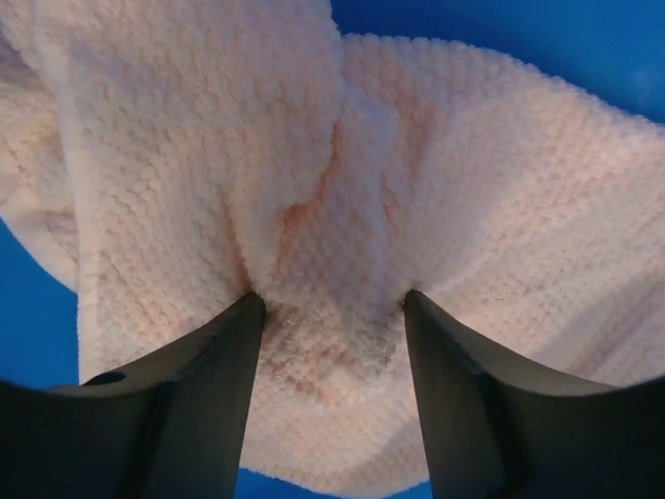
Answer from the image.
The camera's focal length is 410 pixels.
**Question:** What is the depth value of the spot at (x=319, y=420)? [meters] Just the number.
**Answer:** 0.169

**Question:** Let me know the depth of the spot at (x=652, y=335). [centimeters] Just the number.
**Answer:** 16.5

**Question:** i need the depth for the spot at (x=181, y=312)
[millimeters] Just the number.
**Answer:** 139

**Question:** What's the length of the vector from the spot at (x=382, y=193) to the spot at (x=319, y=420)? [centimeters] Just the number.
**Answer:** 10.0

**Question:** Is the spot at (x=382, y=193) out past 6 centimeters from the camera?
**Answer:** Yep.

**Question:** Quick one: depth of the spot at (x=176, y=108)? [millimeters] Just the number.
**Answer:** 112

